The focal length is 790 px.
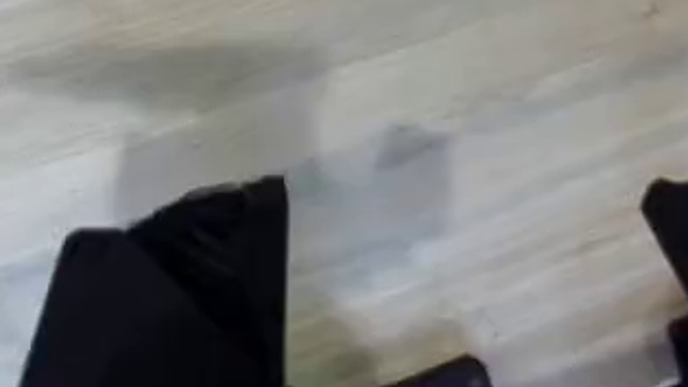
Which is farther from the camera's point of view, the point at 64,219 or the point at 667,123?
the point at 667,123

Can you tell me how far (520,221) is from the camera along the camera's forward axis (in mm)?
518

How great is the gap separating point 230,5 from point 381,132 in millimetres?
120

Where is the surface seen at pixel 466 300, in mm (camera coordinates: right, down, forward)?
(76, 67, 515)

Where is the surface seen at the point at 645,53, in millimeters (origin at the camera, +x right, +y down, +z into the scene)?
(194, -91, 524)

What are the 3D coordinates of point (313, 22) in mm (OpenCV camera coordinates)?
(-19, -103, 475)

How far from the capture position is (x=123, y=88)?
455mm

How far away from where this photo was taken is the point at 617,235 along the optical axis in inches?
21.00

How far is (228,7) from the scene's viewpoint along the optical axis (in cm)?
46.3

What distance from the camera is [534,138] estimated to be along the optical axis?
51.4cm

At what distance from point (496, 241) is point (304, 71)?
16.3 cm

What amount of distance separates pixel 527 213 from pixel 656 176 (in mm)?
91

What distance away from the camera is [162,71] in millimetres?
459

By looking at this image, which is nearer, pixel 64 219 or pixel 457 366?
pixel 64 219

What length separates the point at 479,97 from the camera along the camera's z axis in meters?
0.503

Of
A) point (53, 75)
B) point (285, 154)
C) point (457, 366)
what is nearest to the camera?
point (53, 75)

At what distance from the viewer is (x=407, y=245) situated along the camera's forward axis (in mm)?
503

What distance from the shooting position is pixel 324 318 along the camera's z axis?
49.6 cm

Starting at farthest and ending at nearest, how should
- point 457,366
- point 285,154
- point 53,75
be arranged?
point 457,366 > point 285,154 > point 53,75

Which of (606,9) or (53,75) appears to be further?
(606,9)

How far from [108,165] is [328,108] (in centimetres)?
13.6

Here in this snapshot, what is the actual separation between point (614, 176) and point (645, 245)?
2.00 inches

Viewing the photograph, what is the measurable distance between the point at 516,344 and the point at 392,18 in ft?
0.728
